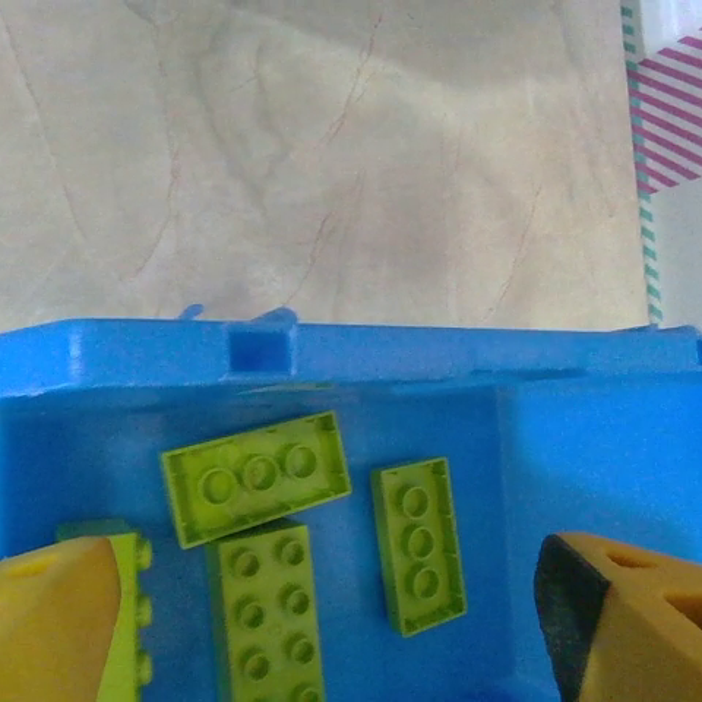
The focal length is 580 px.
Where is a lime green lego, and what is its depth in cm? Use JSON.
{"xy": [234, 483], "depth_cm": 19.3}
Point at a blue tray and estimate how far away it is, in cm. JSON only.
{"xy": [641, 438], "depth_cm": 20.3}
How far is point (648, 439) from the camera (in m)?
0.20
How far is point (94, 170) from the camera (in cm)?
19.9
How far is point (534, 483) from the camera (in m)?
0.24
